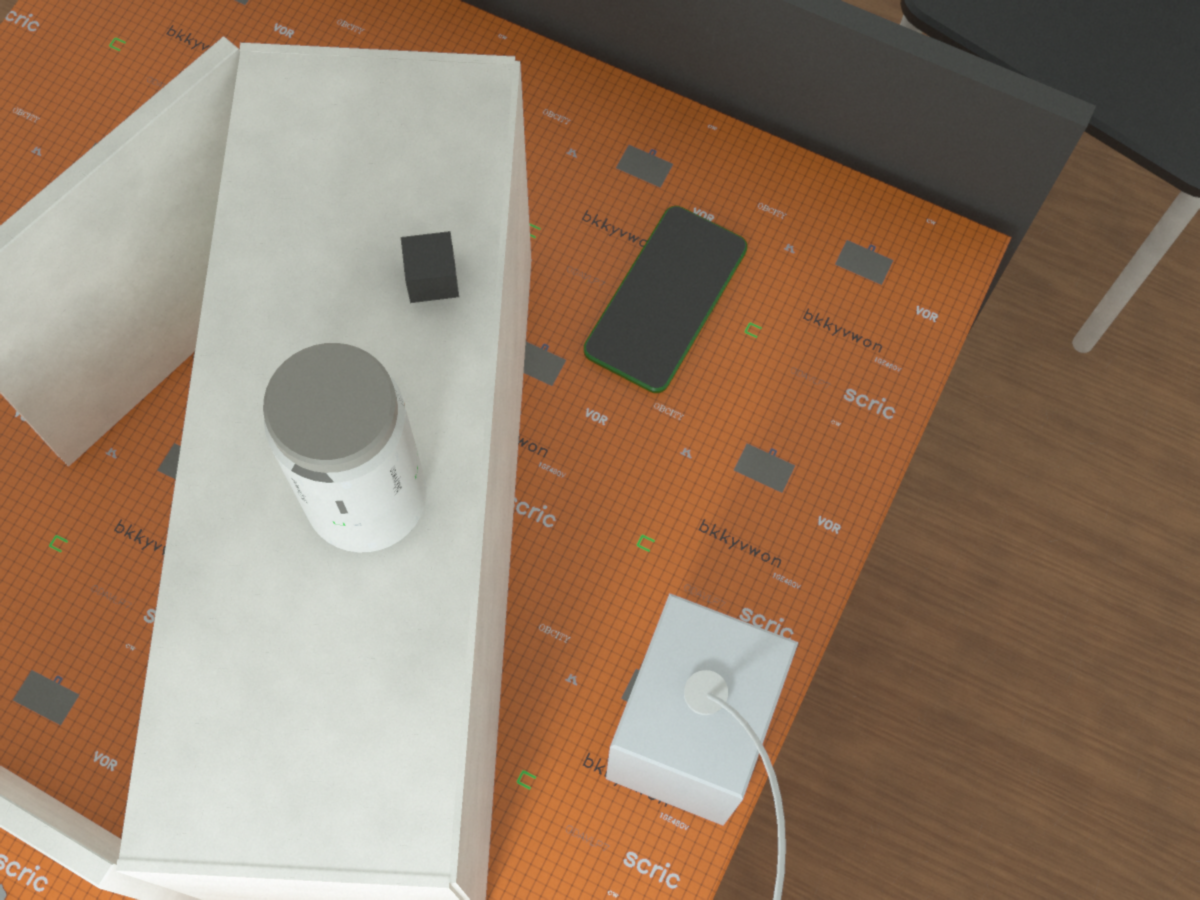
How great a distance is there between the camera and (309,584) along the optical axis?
88.7 centimetres

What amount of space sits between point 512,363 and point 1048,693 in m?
1.168

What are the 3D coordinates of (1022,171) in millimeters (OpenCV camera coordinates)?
(331, -218, 1229)

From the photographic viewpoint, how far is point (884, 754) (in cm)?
197.0

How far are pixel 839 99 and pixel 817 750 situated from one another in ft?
3.198

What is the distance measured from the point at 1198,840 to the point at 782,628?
1040mm

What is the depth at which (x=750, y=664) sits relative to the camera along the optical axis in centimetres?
101.5

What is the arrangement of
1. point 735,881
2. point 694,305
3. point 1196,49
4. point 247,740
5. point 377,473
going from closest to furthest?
1. point 377,473
2. point 247,740
3. point 694,305
4. point 1196,49
5. point 735,881

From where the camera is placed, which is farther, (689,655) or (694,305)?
(694,305)

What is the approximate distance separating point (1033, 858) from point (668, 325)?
1.030 metres

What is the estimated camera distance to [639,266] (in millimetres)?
1262

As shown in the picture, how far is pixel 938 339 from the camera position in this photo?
125.3 cm

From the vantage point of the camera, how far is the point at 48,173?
1.292 meters

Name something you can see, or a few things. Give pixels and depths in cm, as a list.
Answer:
- jar (345, 446): 75.9 cm

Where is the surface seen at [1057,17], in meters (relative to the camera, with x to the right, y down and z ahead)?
(0.527, -0.498, 1.806)

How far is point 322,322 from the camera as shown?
94.3 centimetres

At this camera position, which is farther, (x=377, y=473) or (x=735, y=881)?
(x=735, y=881)

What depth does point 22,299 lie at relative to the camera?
39.67 inches
